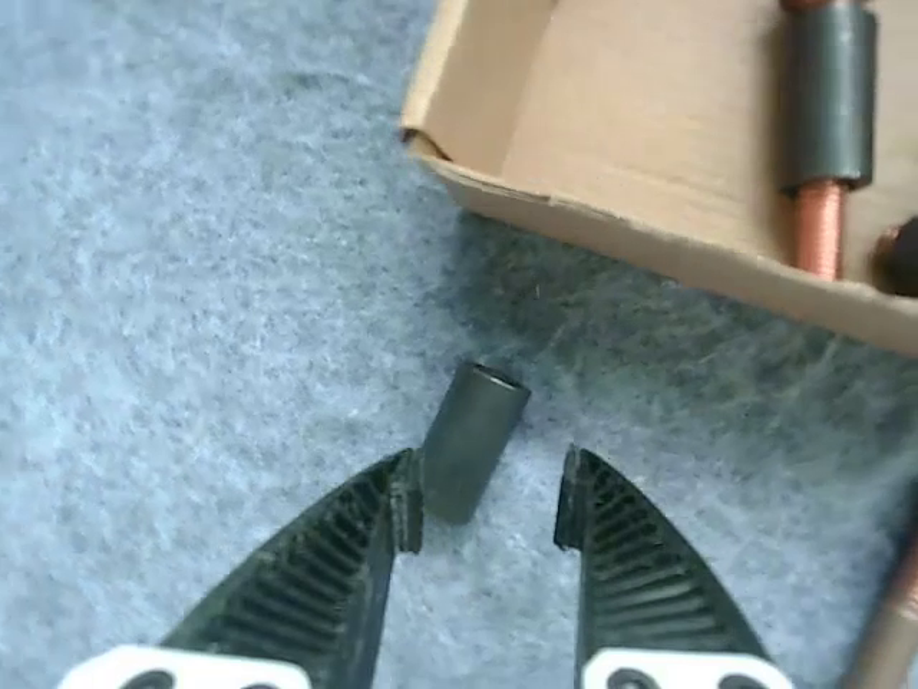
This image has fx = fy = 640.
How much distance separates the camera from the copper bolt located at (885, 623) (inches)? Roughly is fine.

5in.

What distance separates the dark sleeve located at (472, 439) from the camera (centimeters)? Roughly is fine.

14cm.

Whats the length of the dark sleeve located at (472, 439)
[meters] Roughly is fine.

0.04m.

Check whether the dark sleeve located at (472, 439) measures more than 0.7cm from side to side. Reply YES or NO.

YES.

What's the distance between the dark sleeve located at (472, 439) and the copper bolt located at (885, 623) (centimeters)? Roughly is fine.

9cm.

